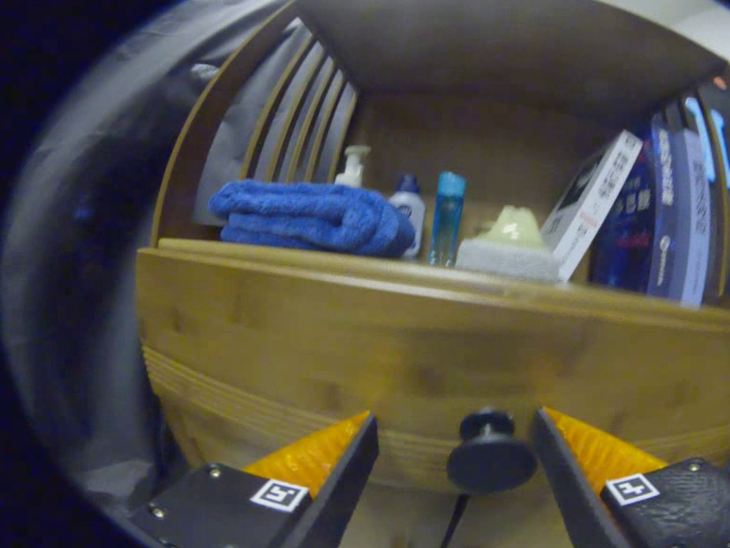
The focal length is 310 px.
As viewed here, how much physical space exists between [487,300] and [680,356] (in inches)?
5.13

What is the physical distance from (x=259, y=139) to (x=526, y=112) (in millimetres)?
460

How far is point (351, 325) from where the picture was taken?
15.3cm

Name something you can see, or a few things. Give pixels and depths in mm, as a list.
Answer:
- brown wooden cabinet (241, 325): 174 mm
- grey sponge-like block (507, 247): 178 mm
- white book leaning (593, 201): 278 mm
- wooden countertop (459, 279): 144 mm

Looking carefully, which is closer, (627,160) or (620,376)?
(620,376)

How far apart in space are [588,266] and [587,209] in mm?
182

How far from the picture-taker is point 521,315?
0.424ft

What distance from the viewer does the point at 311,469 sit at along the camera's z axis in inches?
3.57

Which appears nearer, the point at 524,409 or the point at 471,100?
the point at 524,409

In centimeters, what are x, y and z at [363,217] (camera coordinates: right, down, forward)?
(-0.3, -4.7, 22.2)

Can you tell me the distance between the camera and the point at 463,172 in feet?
1.585

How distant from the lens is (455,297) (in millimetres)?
139

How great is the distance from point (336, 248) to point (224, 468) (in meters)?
0.182

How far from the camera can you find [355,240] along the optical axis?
0.224 meters

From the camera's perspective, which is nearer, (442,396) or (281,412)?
(442,396)

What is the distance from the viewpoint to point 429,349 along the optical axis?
141 millimetres

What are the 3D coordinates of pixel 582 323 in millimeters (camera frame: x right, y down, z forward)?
(103, 26, 120)

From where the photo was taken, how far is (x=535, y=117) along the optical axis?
0.441 metres
